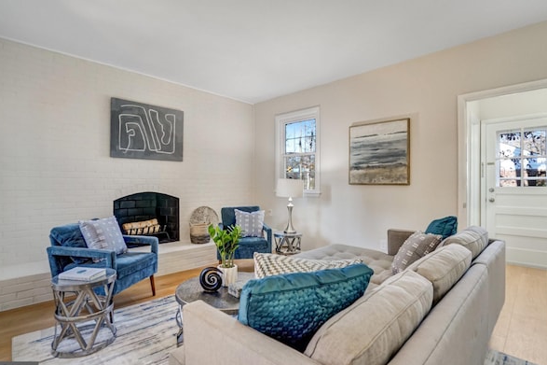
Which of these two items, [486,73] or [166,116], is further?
[166,116]

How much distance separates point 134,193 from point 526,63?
448 centimetres

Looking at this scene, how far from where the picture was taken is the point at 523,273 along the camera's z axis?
3710 mm

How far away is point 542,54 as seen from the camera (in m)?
2.62

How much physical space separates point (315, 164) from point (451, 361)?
360 cm

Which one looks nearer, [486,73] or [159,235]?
[486,73]

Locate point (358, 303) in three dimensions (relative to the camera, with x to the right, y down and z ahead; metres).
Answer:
(0.27, 0.39, 0.94)

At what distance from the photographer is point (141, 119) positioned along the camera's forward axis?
12.5 ft

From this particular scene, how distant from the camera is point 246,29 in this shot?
107 inches

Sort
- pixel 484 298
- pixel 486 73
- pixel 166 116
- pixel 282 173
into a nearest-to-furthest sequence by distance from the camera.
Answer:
pixel 484 298 < pixel 486 73 < pixel 166 116 < pixel 282 173

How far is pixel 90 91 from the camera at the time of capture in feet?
11.2

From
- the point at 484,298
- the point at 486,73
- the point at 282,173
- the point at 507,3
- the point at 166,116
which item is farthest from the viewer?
the point at 282,173

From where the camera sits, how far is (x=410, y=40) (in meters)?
2.93

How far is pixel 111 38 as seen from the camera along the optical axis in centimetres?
291

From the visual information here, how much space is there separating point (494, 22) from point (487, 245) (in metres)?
1.99

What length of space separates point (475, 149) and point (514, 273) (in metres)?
1.77

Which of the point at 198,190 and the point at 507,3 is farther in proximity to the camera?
the point at 198,190

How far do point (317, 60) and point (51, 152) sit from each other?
3133 mm

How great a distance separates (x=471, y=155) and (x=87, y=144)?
5.15 m

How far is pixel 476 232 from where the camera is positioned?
2.06 meters

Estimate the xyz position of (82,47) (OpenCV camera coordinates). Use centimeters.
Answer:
(-203, -144, 309)

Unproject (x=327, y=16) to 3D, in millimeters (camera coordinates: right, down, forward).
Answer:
(463, -1424, 2505)

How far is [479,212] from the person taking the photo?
4390 millimetres
